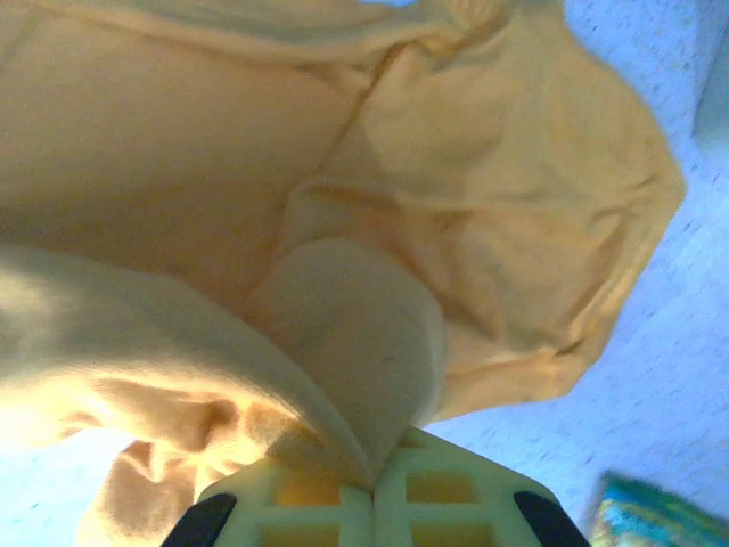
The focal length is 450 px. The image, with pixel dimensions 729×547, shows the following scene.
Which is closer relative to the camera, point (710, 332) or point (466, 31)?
point (466, 31)

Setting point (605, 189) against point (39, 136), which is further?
point (605, 189)

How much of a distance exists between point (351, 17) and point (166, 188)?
14.7cm

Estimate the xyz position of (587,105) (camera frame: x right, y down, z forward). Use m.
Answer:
(0.139, -0.109, 0.278)

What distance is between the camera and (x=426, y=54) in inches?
10.14

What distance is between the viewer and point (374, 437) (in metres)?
0.082

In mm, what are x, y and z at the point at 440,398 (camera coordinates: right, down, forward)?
(45, 73, 270)

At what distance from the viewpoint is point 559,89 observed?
0.273 meters

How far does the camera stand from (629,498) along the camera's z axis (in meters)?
0.289

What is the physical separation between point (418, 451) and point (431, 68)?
238mm

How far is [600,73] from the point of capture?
0.919 feet

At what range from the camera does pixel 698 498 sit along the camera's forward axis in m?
0.310

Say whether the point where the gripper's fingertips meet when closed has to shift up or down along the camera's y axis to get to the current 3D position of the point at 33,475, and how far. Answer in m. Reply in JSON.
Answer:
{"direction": "down", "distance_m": 0.079}

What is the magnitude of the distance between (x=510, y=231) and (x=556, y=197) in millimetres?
35

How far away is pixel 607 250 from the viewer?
0.279m

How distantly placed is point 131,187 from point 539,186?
9.39 inches

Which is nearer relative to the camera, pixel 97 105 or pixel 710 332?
pixel 97 105

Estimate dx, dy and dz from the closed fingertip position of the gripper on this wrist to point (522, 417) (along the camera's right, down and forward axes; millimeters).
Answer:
(101, 57, 197)

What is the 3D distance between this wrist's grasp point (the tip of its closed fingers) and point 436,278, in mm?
179

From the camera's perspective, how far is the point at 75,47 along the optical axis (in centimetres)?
24.4

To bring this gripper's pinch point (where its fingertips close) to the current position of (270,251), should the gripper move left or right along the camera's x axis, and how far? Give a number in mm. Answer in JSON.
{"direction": "left", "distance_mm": 56}

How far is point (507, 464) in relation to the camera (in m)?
0.291

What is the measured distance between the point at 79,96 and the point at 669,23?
36.5 centimetres

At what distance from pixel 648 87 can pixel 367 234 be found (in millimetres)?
211

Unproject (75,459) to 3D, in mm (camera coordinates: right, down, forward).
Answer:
(-169, 106, 257)
